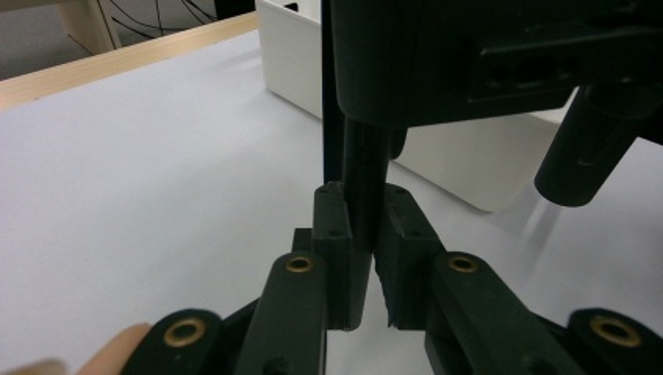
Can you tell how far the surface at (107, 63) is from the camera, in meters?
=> 0.405
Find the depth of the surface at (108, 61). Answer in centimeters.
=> 40.9
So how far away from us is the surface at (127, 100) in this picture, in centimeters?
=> 33.2
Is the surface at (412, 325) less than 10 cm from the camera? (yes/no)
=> Yes.
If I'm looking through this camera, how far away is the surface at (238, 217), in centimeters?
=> 24.9
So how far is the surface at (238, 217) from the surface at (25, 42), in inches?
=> 83.9
